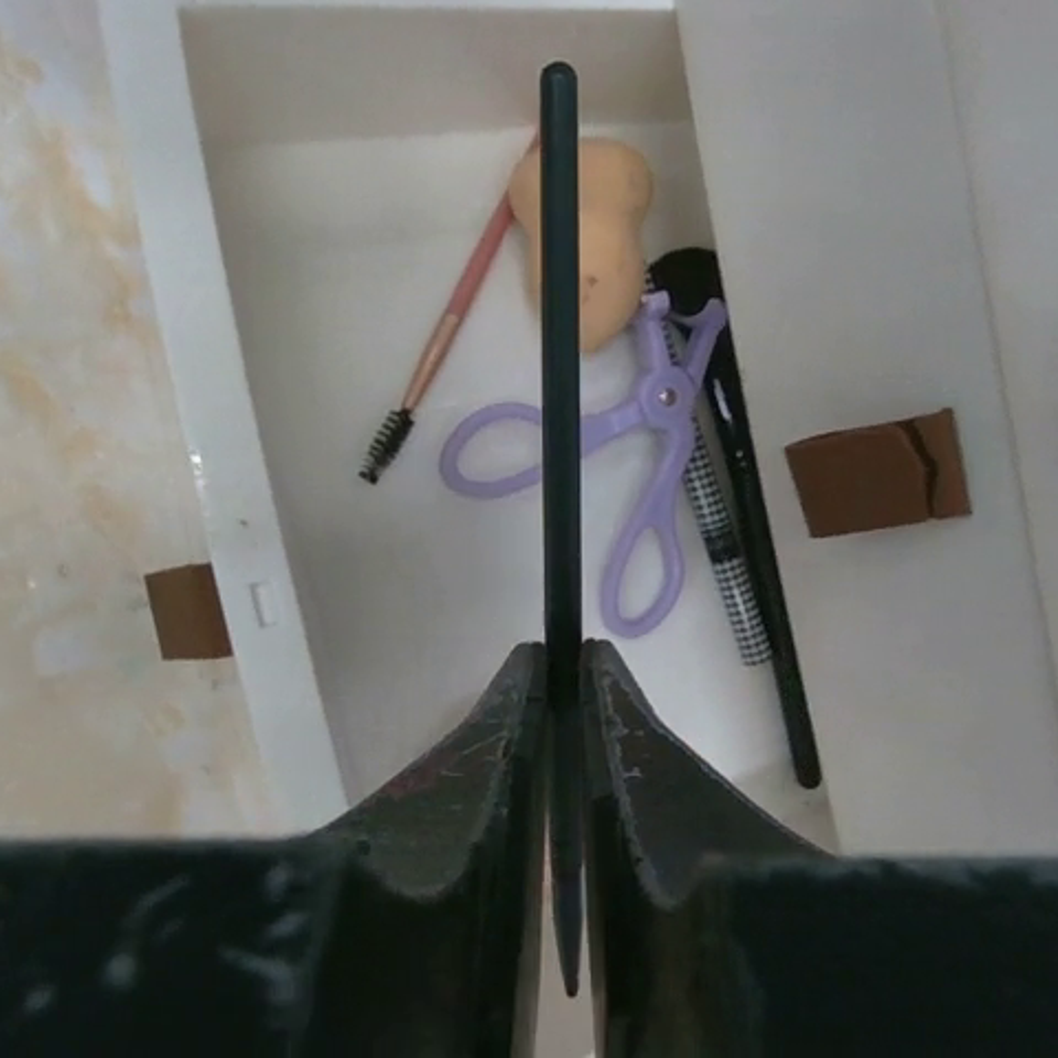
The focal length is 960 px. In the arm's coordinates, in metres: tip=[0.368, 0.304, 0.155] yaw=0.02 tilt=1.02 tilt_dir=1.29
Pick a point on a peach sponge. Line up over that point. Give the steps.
Peach sponge: at (605, 210)
Going straight down, the gripper lands at: (374, 640)
Offset right in the picture ≈ 0.048 m
Offset up in the picture ≈ 0.114 m
Picture right, in the arm's axes = (cos(yaw), sin(yaw)) = (cos(0.02), sin(0.02)) = (1.000, 0.020)
Picture up, in the arm's axes = (-sin(yaw), cos(yaw)) = (-0.020, 1.000)
Move = offset right × picture right + offset up × picture up = 0.048 × (1.000, 0.020) + 0.114 × (-0.020, 1.000) = (0.046, 0.115) m
Goal = tip + move = (0.368, 0.304) + (0.046, 0.115) = (0.414, 0.419) m
Length of the move = √(0.046² + 0.115²) = 0.124 m
Lined up to begin with (within 0.02 m)? 0.124 ≥ 0.02, so no
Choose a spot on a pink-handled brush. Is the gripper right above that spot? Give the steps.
Pink-handled brush: at (474, 276)
Going straight down, the gripper lands at: (374, 640)
Offset right in the picture ≈ 0.024 m
Offset up in the picture ≈ 0.103 m
Picture right, in the arm's axes = (cos(yaw), sin(yaw)) = (cos(0.02), sin(0.02)) = (1.000, 0.020)
Picture up, in the arm's axes = (-sin(yaw), cos(yaw)) = (-0.020, 1.000)
Move = offset right × picture right + offset up × picture up = 0.024 × (1.000, 0.020) + 0.103 × (-0.020, 1.000) = (0.022, 0.103) m
Goal = tip + move = (0.368, 0.304) + (0.022, 0.103) = (0.390, 0.407) m
Length of the move = √(0.022² + 0.103²) = 0.105 m
Lined up (within 0.02 m)? 0.105 ≥ 0.02, so no
